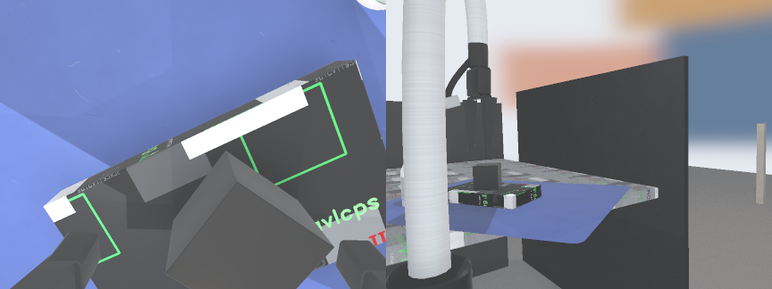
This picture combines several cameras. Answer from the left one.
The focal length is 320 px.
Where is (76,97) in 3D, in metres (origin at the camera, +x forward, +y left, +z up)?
(0.221, 0.080, 0.032)

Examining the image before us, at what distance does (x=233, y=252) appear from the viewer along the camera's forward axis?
0.148 meters

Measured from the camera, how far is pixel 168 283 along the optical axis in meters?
0.219

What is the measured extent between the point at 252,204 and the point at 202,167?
6.2 cm

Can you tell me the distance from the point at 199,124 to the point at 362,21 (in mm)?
125

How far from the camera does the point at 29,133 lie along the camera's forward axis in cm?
22.7

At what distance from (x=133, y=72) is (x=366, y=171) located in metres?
0.164

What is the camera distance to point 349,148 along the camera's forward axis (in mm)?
196

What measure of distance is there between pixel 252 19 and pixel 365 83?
3.49 inches

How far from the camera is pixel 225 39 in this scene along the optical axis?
21.2 cm

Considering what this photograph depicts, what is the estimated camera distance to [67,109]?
0.732ft

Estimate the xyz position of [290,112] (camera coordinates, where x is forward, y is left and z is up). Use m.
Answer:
(0.191, -0.059, 0.019)

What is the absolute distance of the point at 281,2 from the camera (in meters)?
0.206

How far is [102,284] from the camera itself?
0.719ft

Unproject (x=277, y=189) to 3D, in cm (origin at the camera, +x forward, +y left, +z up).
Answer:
(18.8, -5.0, -2.7)

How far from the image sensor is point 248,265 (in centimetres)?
15.0
